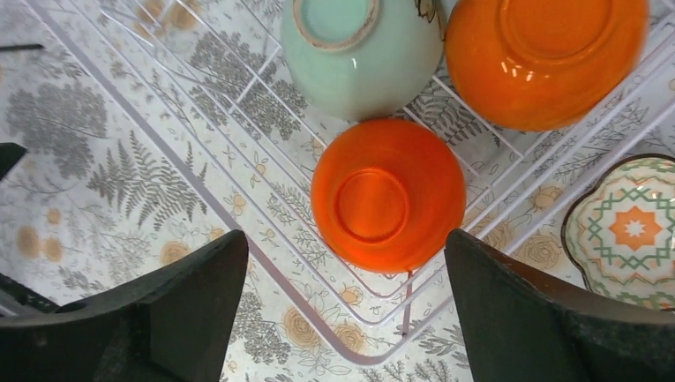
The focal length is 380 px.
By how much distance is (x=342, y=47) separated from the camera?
22.2 centimetres

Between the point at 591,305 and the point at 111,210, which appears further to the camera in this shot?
the point at 111,210

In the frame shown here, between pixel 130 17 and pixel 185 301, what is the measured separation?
0.389 metres

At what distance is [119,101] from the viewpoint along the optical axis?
0.396 metres

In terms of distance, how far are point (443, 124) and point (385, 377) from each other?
0.216 metres

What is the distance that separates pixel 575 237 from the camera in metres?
0.251

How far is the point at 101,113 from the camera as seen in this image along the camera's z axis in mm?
404

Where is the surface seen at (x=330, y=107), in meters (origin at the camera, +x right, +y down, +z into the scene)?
(-0.005, -0.059, 0.268)

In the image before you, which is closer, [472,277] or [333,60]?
[472,277]

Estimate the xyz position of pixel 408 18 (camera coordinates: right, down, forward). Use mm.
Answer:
(44, -105, 230)

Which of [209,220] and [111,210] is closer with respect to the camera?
[209,220]

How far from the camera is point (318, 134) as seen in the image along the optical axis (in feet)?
1.073

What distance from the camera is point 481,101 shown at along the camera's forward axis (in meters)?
0.240

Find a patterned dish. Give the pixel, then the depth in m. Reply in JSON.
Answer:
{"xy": [645, 229], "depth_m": 0.248}

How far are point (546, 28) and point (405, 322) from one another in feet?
0.766

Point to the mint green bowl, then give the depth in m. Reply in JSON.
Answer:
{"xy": [361, 40], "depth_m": 0.220}

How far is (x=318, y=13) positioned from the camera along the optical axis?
225 millimetres

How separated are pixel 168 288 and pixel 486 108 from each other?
217 mm

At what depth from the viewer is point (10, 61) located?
1.451ft
